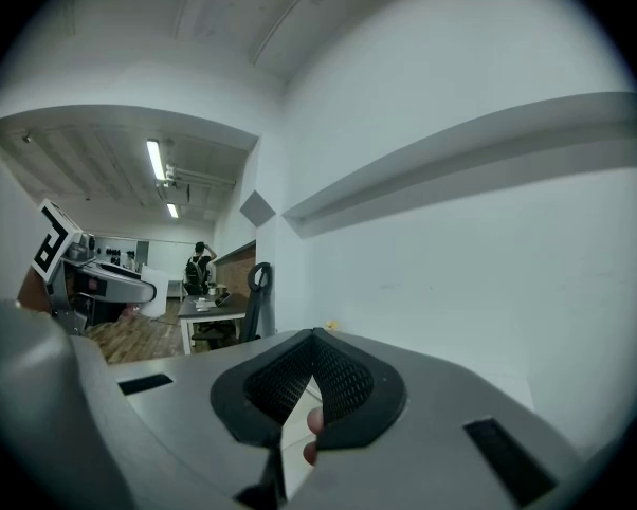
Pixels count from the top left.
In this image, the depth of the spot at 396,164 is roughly 488 millimetres.
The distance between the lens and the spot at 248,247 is 1800 millimetres.
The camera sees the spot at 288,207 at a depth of 896 millimetres.
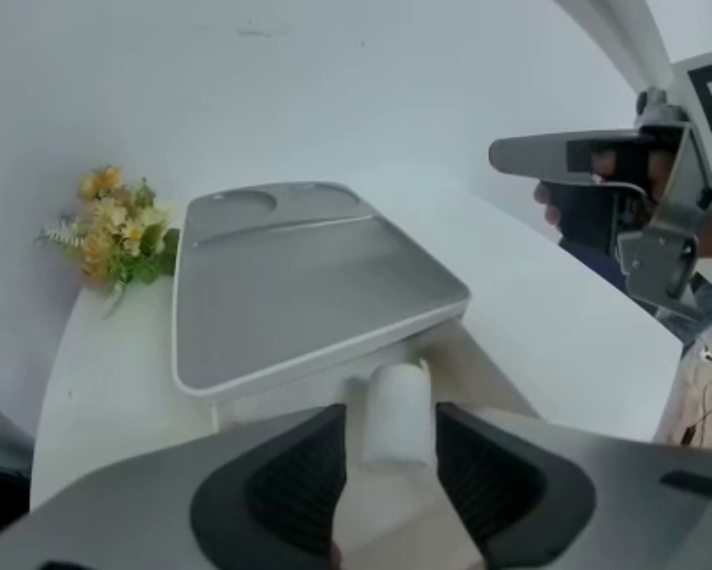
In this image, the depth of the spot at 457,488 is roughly 77 millimetres.
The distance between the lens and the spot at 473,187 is 654 millimetres.
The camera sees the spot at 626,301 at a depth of 344 millimetres.
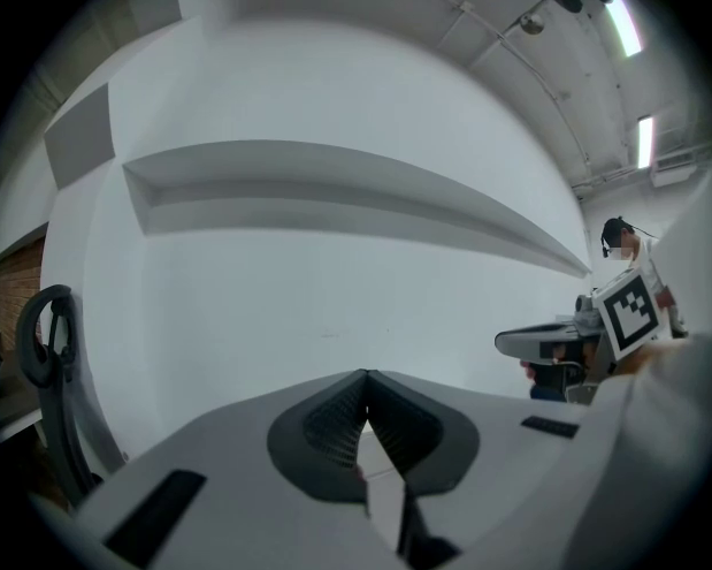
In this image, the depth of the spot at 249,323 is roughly 389 millimetres.
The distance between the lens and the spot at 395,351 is 500 millimetres.
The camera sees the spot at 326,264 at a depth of 454 millimetres.
